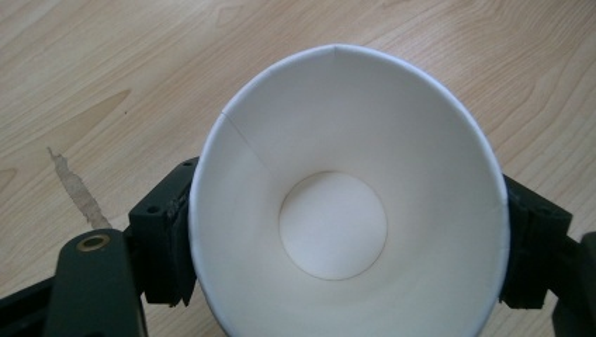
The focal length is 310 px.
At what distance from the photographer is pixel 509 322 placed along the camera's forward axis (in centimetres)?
14.6

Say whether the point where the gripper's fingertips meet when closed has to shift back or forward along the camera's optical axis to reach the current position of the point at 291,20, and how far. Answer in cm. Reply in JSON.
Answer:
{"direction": "forward", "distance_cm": 7.1}

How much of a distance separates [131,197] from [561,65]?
0.842 feet

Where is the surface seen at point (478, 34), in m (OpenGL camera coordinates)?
(0.111, 0.081, -0.184)

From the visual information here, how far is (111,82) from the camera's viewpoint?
0.173 metres

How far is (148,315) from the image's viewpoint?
0.144m

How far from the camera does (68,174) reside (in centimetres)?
15.9

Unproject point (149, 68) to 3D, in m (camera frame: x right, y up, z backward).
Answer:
(-0.085, 0.058, -0.175)

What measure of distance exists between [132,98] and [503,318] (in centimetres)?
22.4

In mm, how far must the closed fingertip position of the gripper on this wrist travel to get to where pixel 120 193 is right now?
112

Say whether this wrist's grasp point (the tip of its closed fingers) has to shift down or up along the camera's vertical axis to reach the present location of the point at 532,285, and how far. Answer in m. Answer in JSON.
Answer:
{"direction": "down", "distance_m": 0.020}

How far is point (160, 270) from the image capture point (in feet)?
0.222

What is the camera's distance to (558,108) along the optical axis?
0.173 m

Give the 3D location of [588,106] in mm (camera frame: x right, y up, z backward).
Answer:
(168, 36, -174)

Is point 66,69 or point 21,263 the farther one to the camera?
point 66,69

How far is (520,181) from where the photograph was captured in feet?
0.534

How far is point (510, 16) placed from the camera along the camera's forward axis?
18.7 centimetres

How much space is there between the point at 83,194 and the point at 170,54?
91mm

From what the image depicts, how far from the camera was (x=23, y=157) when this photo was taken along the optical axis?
0.529ft

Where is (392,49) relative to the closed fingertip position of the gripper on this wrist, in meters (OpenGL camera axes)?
(0.047, 0.077, -0.068)

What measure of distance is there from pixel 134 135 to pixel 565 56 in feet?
0.838

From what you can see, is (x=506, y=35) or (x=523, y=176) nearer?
(x=523, y=176)

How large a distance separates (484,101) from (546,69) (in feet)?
0.150

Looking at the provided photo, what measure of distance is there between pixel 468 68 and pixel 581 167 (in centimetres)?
8.1

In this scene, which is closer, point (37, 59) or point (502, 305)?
point (502, 305)
